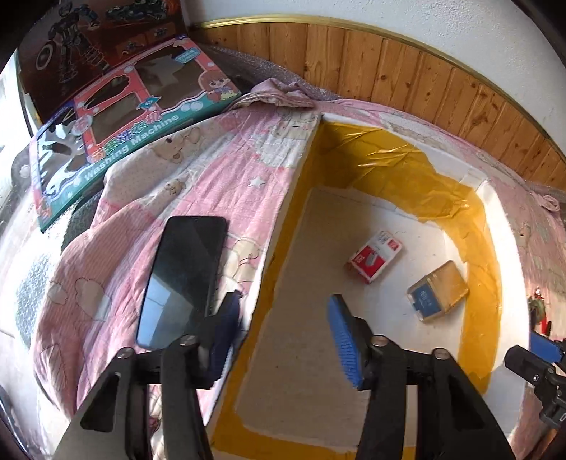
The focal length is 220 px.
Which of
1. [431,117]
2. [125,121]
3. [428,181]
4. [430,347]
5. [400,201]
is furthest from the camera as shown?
[431,117]

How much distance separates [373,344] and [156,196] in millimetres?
323

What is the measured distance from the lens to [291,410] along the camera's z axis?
0.508 feet

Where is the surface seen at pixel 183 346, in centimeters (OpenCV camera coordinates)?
(-3.6, 4.1, 6.5)

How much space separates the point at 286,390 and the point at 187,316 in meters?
0.124

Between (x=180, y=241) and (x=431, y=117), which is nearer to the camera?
(x=180, y=241)

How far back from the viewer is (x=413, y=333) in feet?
0.634

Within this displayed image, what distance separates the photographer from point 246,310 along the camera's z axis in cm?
10.4

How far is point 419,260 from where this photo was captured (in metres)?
0.245

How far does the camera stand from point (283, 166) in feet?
1.112

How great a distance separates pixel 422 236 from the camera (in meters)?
0.265

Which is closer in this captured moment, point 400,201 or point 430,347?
point 430,347

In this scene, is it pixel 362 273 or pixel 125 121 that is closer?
pixel 362 273

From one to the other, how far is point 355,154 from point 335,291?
0.514 ft

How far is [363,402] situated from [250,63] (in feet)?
2.281

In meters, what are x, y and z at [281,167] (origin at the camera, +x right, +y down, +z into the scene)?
(-0.003, -0.098, 0.337)

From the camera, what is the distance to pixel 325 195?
295 mm

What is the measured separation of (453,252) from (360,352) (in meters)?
0.276

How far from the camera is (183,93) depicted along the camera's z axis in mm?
345

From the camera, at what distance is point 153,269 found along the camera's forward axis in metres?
0.231

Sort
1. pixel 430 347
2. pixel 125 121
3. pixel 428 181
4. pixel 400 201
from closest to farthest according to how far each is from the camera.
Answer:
1. pixel 430 347
2. pixel 428 181
3. pixel 400 201
4. pixel 125 121

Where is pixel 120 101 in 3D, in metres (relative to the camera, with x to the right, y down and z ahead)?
(-0.339, -0.276, 0.308)

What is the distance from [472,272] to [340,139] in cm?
23.9
